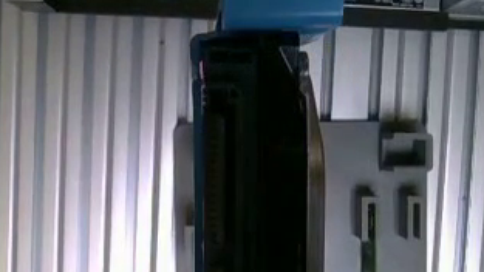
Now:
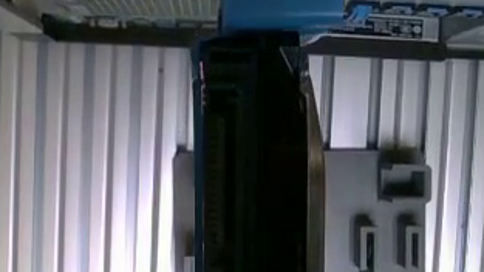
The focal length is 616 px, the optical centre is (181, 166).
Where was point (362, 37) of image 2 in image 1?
[363, 7]
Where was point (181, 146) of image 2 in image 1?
[182, 118]
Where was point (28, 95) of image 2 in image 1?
[29, 68]
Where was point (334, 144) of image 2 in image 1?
[335, 115]
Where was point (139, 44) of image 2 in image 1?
[140, 14]
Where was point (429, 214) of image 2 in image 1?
[430, 183]
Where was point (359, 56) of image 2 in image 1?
[360, 26]
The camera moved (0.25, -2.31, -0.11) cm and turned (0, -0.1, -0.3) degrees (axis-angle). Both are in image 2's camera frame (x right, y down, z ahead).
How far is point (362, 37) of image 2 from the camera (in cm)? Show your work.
Match in image 1: (363, 7)
Lens distortion: small
Corrected for the turn = (363, 7) rotated by (0, 0.1, 0.3) degrees = (365, 8)
Parallax in y = 8 - 37 = -29 px
Pixels from centre = 8 - 166 = -158 px
Depth = (focal length × move down - pixels from centre × move ahead) / parallax = (616 × (-2.31) - (-158) × (-0.11)) / (-29) = (-1422.96 - 17.38) / (-29) = -1440.34 / (-29) = 49.7 cm
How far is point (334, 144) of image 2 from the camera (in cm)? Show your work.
Match in image 1: (335, 115)
Lens distortion: small
Corrected for the turn = (335, 115) rotated by (0, 0.1, 0.3) degrees = (336, 116)
Parallax in y = 116 - 144 = -28 px
Pixels from centre = 116 - 166 = -50 px
Depth = (focal length × move down - pixels from centre × move ahead) / parallax = (616 × (-2.31) - (-50) × (-0.11)) / (-28) = (-1422.96 - 5.5) / (-28) = -1428.46 / (-28) = 51.0 cm
